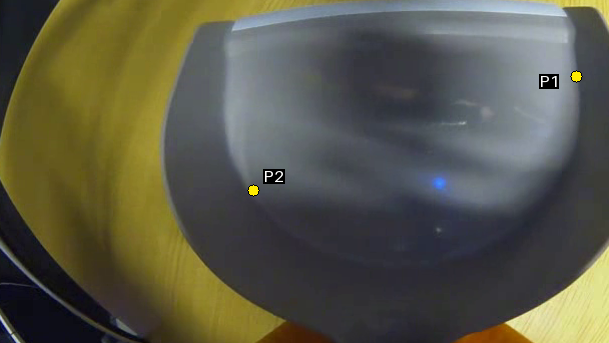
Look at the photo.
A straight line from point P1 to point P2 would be 17.1 cm long.
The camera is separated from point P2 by 16.3 cm.
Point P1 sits 10.1 cm from the camera.
